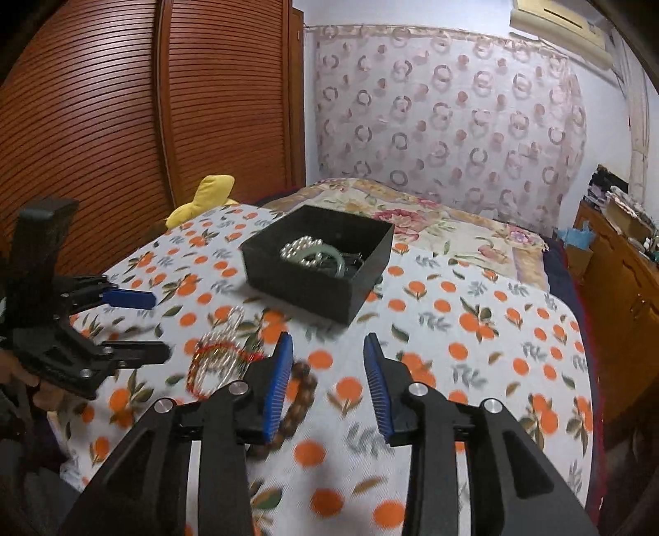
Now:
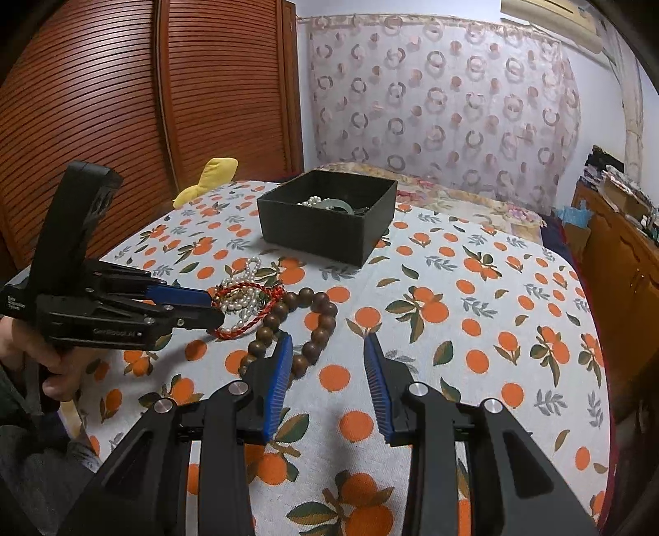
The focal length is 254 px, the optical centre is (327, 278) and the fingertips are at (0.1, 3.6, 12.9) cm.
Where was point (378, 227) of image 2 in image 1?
[370, 277]
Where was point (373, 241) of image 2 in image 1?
[364, 293]
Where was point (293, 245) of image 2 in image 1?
[279, 295]
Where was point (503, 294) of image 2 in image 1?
[497, 358]
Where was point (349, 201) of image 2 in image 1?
[342, 245]
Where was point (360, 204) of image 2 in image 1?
[353, 249]
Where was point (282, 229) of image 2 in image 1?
[267, 279]
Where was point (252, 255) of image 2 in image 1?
[236, 302]
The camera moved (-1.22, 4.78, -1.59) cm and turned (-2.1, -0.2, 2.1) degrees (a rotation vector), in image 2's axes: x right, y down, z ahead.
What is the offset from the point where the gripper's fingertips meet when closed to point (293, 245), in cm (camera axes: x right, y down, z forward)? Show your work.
Match in image 1: (279, 295)
Lens distortion: small
Corrected for the turn = (279, 295) rotated by (2.1, 0.2, -2.1) degrees = (280, 287)
Parallax in y = 287 - 245 = 42 px
Pixels from centre = 287 - 278 = 9 px
Depth = (focal length · move down - pixels from centre · move ahead) / parallax = (254 · 4.78 - 9 · (-1.59)) / 42 = (1214.12 - (-14.31)) / 42 = 1228.43 / 42 = 29.2 cm
Right of the camera = (x - centre x) · depth / focal length = (293 - 327) · 29.2 / 254 = -3.9 cm
Down from the camera = (y - centre y) · depth / focal length = (245 - 278) · 29.2 / 254 = -3.8 cm
Offset = (right, down, depth) - fingertips = (-3.9, -3.8, 29.2) - (0.1, 3.6, 12.9) = (-4.0, -7.4, 16.3) cm
Is that point where the fingertips would close? no
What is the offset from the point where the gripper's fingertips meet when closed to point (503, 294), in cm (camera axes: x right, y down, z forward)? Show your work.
Match in image 1: (497, 358)
Lens distortion: too large to triangulate
Depth by eye ≈ 21.5 cm
Right of the camera ≈ 18.0 cm
Down from the camera ≈ 1.7 cm
Offset = (right, down, depth) - fingertips = (18.0, 1.7, 21.5) - (0.1, 3.6, 12.9) = (17.9, -1.9, 8.6) cm
Is that point where the fingertips would close? no
